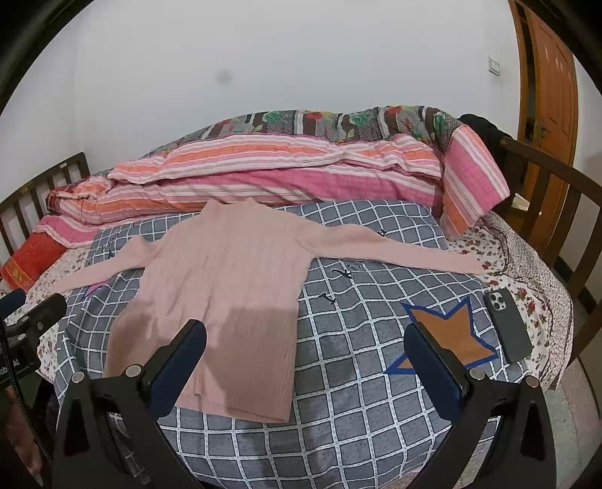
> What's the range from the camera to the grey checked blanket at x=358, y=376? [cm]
About 25.4 centimetres
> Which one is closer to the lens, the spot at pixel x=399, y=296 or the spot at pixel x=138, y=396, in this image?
The spot at pixel x=138, y=396
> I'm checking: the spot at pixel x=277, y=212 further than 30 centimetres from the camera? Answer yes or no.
Yes
